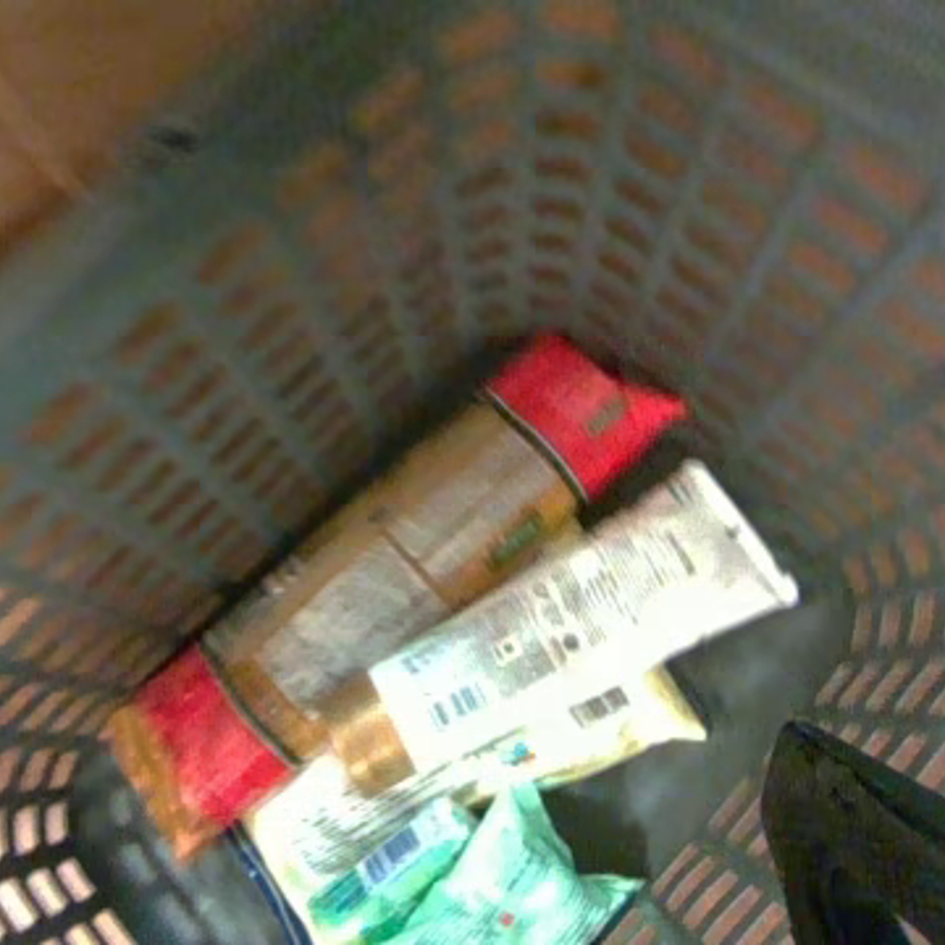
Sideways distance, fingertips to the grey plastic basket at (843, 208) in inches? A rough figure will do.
6 right

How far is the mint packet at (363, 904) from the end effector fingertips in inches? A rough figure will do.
13

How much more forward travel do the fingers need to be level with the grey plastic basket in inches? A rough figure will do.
8

